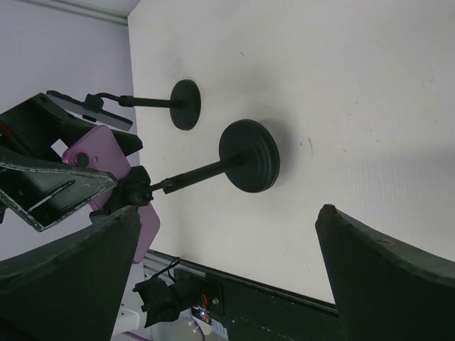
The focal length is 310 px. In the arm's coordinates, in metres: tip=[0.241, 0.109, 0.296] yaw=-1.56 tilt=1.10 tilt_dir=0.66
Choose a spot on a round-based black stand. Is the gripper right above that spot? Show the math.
Round-based black stand: pixel (249, 152)
Spot straight below the gripper: (432, 174)
Gap right in the image ~ -0.217 m
Gap up in the image ~ 0.021 m
Image right, in the arm's axes = (cos(yaw), sin(yaw)) = (cos(-1.56), sin(-1.56)) = (0.011, -1.000)
Image up, in the arm's axes = (-sin(yaw), cos(yaw)) = (1.000, 0.011)
Move = gap right * image right + gap up * image up = -0.217 * (0.011, -1.000) + 0.021 * (1.000, 0.011) = (0.019, 0.217) m
New position = tip + move = (0.241, 0.109) + (0.019, 0.217) = (0.260, 0.326) m
Distance to move = sqrt(0.019**2 + 0.217**2) = 0.218 m
Lined up (within 0.02 m)? 0.218 >= 0.02, so no
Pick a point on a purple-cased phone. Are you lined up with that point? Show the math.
Purple-cased phone: pixel (96, 145)
Spot straight below the gripper: (432, 174)
Gap right in the image ~ -0.204 m
Gap up in the image ~ 0.032 m
Image right, in the arm's axes = (cos(yaw), sin(yaw)) = (cos(-1.56), sin(-1.56)) = (0.011, -1.000)
Image up, in the arm's axes = (-sin(yaw), cos(yaw)) = (1.000, 0.011)
Move = gap right * image right + gap up * image up = -0.204 * (0.011, -1.000) + 0.032 * (1.000, 0.011) = (0.030, 0.204) m
New position = tip + move = (0.241, 0.109) + (0.030, 0.204) = (0.271, 0.313) m
Distance to move = sqrt(0.030**2 + 0.204**2) = 0.206 m
Lined up (within 0.02 m)? 0.206 >= 0.02, so no
